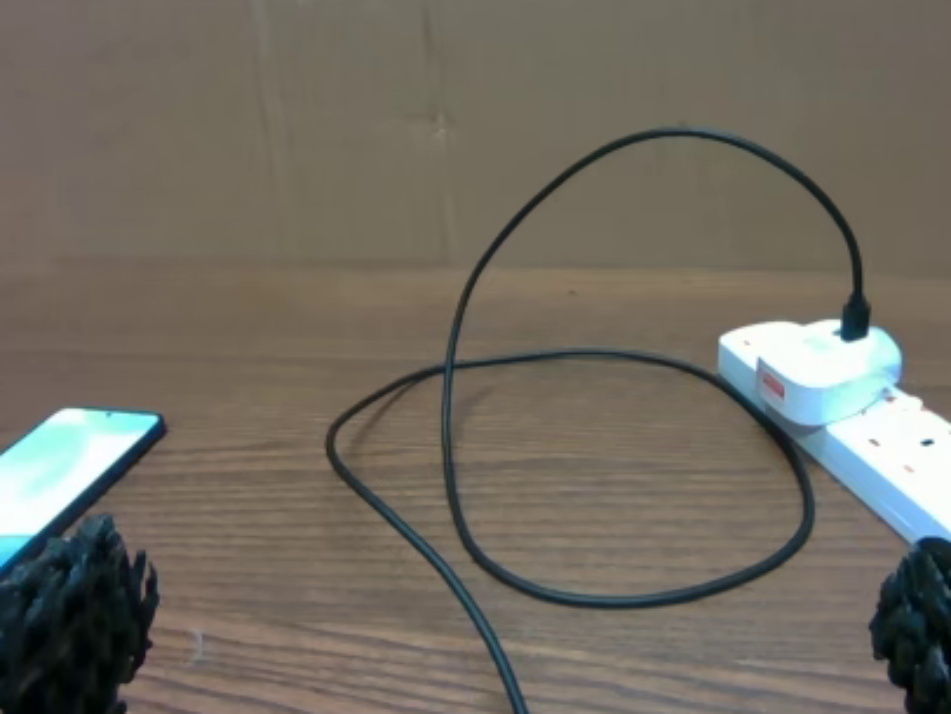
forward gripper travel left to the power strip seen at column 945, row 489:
20cm
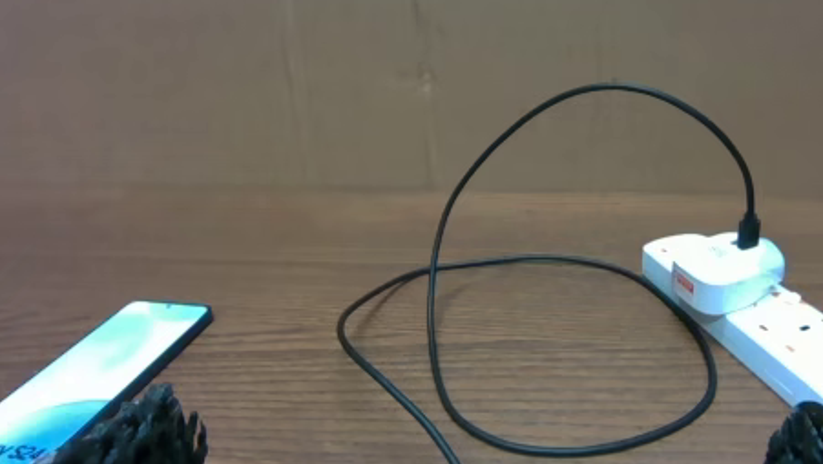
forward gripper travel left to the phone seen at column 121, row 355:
25cm
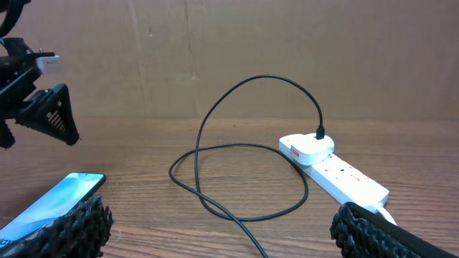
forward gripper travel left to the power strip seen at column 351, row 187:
20cm
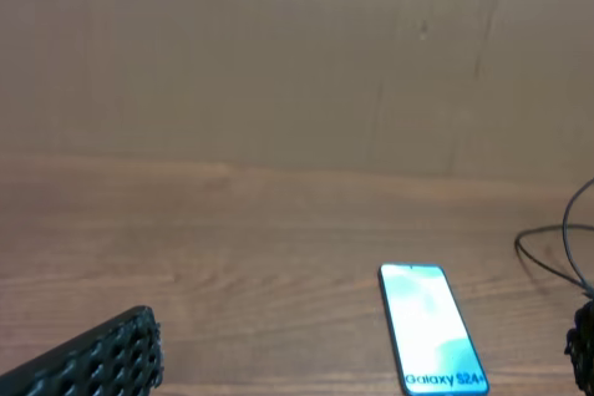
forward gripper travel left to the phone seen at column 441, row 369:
17cm
